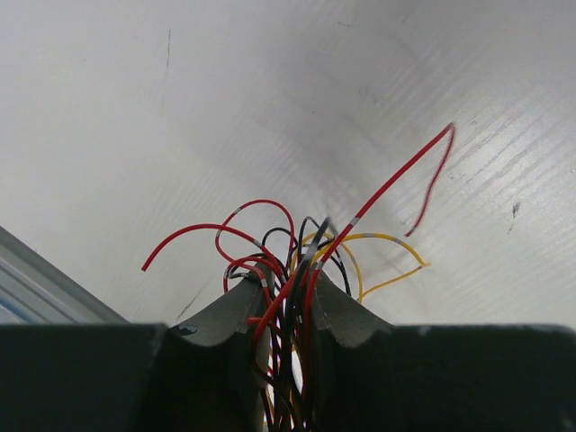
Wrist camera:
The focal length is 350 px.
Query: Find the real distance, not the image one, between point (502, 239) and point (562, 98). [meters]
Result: Approx. 0.067 metres
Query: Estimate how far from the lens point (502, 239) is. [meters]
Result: Approx. 0.174 metres
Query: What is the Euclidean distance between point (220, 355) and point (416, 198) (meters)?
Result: Approx. 0.154 metres
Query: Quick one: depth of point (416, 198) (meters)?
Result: Approx. 0.176 metres
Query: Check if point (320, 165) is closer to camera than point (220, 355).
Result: No
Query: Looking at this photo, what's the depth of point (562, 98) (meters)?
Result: Approx. 0.140 metres
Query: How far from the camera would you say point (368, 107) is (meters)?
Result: Approx. 0.162 metres
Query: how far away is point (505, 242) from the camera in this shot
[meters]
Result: Approx. 0.174 metres
